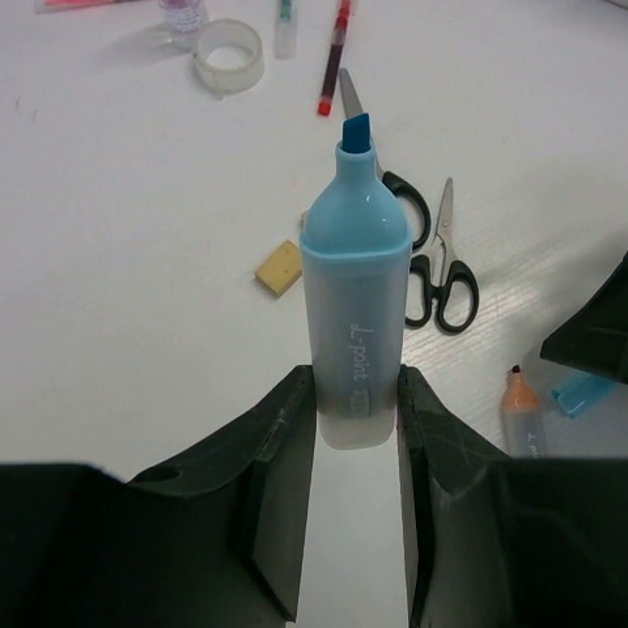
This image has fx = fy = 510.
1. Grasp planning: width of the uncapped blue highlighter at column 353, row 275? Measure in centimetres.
I'd put it at 2 cm.
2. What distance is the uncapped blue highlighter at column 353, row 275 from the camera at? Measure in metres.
The depth is 0.10 m.
